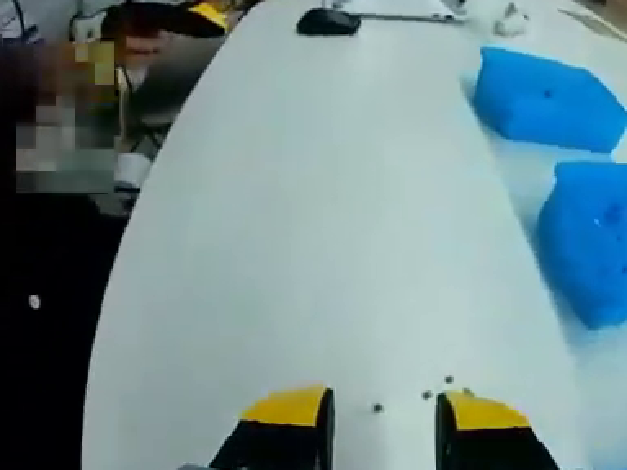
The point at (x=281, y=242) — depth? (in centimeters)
Its depth is about 24.2 cm.
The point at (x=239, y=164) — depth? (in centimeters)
Its depth is about 29.5 cm.
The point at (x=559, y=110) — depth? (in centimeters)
Its depth is about 25.7 cm.
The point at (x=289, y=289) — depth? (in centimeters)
Its depth is about 22.0 cm.
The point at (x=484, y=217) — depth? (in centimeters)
Its depth is about 24.1 cm.
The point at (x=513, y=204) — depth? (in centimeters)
Its depth is about 24.6 cm.
